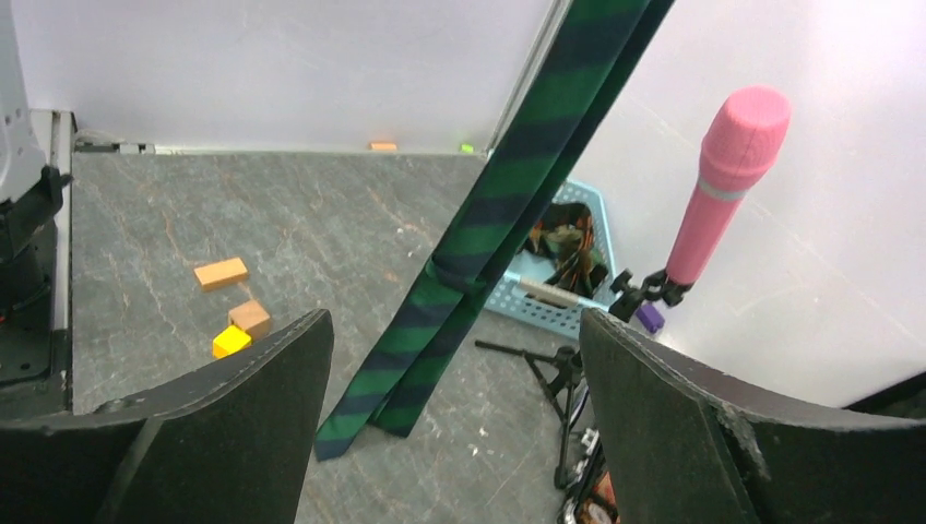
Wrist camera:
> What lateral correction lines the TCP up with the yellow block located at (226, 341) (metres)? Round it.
The side-to-side move that centers the gripper on the yellow block located at (226, 341) is 0.23 m to the left.
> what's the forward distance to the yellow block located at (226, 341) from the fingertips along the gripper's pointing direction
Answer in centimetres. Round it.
Along where the gripper points, the separation between its tips and the yellow block located at (226, 341) is 15 cm.
